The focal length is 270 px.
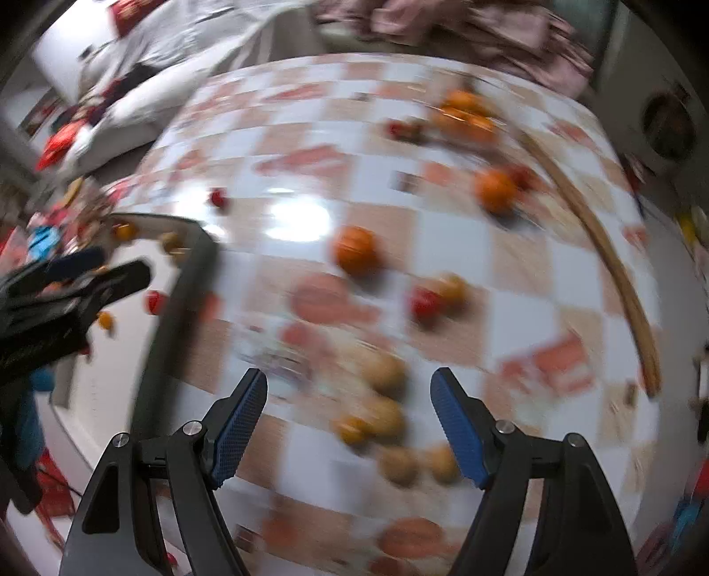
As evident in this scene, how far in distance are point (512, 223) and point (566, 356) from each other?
0.13m

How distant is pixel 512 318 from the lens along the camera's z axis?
18.3 centimetres

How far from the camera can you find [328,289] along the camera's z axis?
0.21 m

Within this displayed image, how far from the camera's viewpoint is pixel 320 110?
28.8 cm

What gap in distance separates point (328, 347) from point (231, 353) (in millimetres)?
80

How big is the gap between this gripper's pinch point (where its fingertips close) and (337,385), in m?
0.06

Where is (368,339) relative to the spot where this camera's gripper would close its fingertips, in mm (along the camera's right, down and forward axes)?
(14, -10, 65)

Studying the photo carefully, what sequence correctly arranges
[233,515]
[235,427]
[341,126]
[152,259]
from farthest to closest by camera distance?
[341,126]
[152,259]
[233,515]
[235,427]

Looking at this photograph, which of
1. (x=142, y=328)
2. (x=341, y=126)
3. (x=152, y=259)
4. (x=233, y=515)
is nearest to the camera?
(x=233, y=515)

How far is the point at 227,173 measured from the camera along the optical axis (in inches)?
10.68

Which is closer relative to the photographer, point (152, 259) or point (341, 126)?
point (152, 259)

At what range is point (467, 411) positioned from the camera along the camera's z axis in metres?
0.08

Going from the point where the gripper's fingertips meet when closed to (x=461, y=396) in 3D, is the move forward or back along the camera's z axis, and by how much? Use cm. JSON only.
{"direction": "back", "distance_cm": 4.0}

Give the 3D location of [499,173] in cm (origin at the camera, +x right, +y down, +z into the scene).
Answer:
(13.0, -11.1, 18.9)

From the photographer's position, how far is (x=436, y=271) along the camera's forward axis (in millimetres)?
203

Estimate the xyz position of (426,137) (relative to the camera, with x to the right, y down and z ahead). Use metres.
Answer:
(0.086, -0.180, 0.249)

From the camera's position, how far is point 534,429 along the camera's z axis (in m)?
0.15

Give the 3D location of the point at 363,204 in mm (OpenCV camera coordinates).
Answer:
(14, -86, 230)

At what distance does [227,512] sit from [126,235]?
335 millimetres

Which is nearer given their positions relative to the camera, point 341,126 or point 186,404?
point 186,404

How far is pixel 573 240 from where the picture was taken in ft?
0.63

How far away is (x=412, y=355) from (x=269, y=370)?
0.11 metres

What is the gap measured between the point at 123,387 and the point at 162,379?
65mm

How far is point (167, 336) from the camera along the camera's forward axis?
0.20 m

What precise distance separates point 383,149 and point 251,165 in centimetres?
14.7

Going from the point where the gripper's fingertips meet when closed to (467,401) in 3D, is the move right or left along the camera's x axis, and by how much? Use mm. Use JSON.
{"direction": "right", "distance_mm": 42}

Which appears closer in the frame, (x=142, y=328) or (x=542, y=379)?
(x=542, y=379)
